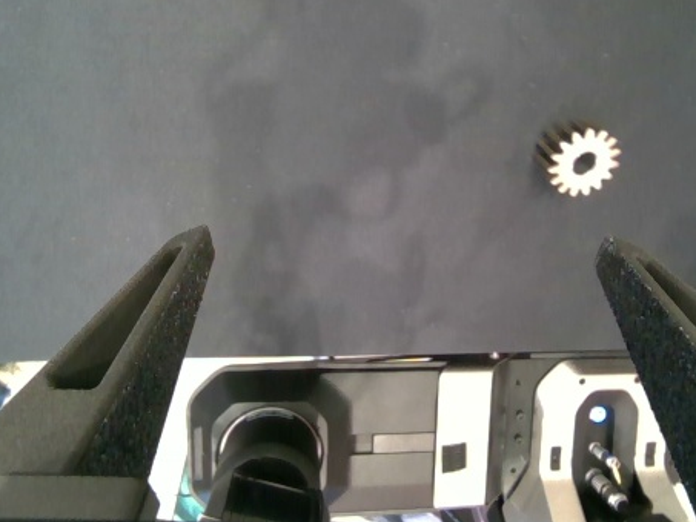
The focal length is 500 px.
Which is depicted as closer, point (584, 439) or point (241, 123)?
point (241, 123)

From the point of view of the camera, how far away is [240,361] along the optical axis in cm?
43.6

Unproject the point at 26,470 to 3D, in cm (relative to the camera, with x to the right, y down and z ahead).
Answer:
(-4.1, 2.7, 6.5)

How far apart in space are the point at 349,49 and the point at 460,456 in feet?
1.257

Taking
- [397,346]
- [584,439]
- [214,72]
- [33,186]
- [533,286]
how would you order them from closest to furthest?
[214,72], [33,186], [533,286], [397,346], [584,439]

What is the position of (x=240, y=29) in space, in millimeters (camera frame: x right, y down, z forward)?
(-56, -121, 261)

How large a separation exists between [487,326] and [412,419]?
13.9 cm

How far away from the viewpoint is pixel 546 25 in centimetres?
26.8

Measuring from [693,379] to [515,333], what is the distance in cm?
31.8

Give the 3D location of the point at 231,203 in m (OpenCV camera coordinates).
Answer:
(-0.073, -0.036, 0.316)

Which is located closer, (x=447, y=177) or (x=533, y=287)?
(x=447, y=177)

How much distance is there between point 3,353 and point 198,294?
33.5 centimetres

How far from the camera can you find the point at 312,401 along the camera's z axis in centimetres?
45.5

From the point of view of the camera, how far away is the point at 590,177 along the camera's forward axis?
294 millimetres

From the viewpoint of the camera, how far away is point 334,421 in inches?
18.21

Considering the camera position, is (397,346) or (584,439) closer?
(397,346)

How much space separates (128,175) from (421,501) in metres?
0.398

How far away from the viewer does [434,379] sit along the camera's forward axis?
46.6 centimetres

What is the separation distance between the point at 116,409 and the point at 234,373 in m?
0.377

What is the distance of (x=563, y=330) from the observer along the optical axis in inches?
15.50

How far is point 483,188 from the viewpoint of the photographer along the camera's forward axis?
32.0cm

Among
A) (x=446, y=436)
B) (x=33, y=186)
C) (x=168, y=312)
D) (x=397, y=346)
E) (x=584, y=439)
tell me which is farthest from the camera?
(x=584, y=439)

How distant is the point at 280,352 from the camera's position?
38.9cm
